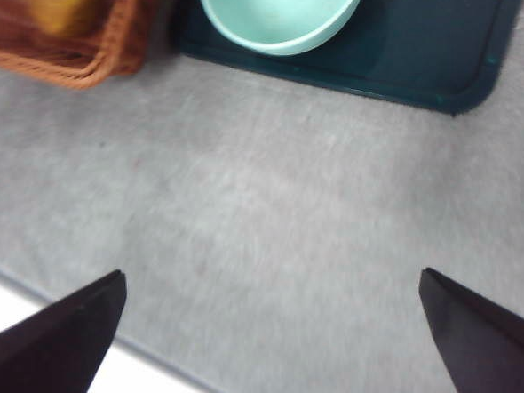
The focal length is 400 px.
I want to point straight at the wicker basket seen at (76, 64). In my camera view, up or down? up
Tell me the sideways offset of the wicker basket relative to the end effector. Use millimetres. 163 to the left
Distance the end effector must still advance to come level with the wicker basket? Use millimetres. 245
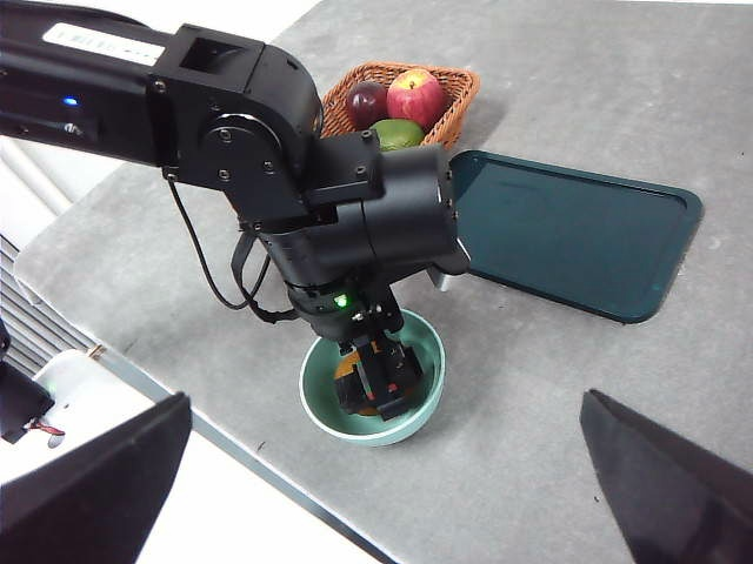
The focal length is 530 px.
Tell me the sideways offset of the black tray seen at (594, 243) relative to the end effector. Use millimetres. 197 to the right
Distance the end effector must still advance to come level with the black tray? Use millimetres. 378
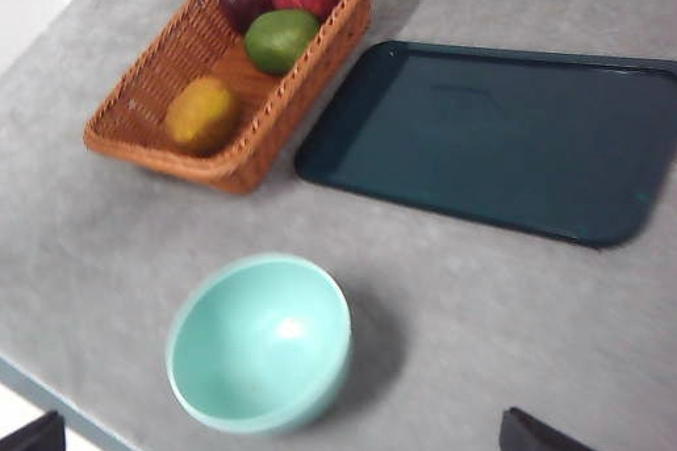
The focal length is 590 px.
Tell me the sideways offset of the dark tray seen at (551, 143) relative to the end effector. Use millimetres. 190 to the right
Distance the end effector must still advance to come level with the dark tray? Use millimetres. 327
